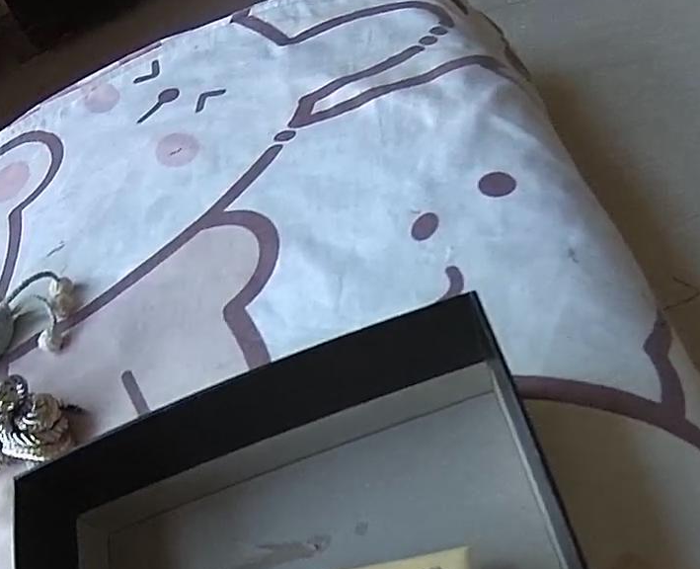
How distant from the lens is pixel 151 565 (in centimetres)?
29.2

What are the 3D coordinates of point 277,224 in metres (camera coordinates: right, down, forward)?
(-0.040, -0.033, 0.400)

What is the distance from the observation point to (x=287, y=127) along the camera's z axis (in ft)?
1.499

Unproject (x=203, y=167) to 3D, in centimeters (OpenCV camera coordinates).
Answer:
(-9.4, -7.7, 46.0)

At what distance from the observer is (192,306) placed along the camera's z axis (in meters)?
0.381

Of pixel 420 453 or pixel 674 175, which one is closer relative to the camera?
pixel 420 453

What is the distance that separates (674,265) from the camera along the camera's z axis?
1.669 ft

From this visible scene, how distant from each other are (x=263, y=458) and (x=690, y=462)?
173mm

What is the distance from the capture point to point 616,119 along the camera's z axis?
0.626m

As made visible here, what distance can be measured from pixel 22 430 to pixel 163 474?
101 millimetres

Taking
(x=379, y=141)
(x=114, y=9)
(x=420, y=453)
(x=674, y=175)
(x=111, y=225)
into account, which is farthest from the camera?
(x=114, y=9)

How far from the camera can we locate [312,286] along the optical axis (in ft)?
1.187

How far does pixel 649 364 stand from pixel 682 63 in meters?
0.489

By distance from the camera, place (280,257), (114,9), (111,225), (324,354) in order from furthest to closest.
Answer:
(114,9) → (111,225) → (280,257) → (324,354)

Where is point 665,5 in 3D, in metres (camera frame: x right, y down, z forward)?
(0.329, -0.333, 0.733)

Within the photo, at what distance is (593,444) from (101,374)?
251 millimetres

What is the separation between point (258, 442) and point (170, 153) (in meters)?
0.265

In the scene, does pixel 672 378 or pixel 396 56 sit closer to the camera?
pixel 672 378

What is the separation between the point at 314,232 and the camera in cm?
38.7

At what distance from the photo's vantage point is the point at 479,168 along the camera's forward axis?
384 mm

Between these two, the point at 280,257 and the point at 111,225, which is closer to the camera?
the point at 280,257

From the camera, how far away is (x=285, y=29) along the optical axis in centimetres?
54.1

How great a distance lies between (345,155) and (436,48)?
4.42 inches
